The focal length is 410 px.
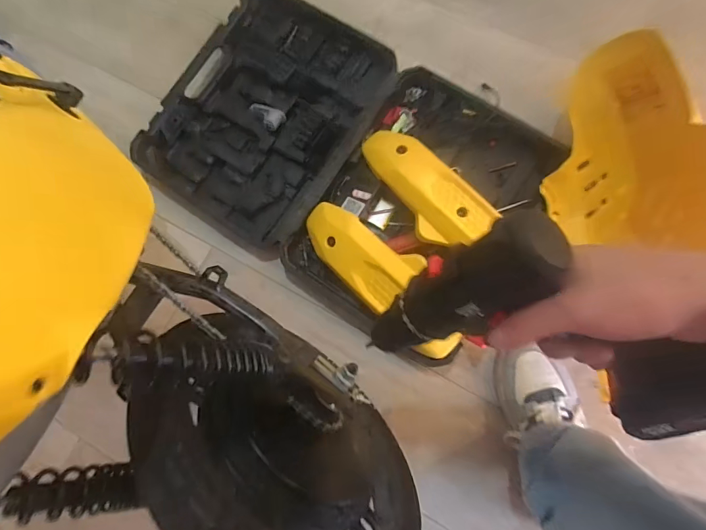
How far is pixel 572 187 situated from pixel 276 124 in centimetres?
50.1

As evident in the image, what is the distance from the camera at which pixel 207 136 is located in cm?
74.5

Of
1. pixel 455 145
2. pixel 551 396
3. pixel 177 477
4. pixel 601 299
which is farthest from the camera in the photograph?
pixel 455 145

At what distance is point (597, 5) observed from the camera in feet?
2.419

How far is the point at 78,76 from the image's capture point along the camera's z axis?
76.1 centimetres

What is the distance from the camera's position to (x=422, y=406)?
681 mm

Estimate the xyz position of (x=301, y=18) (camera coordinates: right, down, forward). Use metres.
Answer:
(-0.095, -0.456, 0.746)

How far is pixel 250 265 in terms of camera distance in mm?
726

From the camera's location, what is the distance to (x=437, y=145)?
71.5 centimetres

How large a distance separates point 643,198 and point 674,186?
0.158 feet

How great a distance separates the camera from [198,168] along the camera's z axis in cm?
74.1

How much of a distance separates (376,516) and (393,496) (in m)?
0.035

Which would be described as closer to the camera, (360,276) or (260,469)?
(260,469)

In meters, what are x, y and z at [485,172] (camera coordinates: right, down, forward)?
(0.225, -0.158, 0.697)

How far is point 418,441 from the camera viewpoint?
0.668 metres

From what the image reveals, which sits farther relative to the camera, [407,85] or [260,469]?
[407,85]

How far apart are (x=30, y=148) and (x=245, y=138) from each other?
0.410 m

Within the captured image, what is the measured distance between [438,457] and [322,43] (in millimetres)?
747

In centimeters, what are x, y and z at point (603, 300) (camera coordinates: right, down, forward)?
(14.2, 2.0, 23.5)

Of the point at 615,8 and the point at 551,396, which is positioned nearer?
the point at 551,396

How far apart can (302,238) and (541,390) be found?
44.8 centimetres

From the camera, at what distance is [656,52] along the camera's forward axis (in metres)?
0.571

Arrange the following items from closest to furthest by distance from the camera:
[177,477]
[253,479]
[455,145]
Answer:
[177,477]
[253,479]
[455,145]
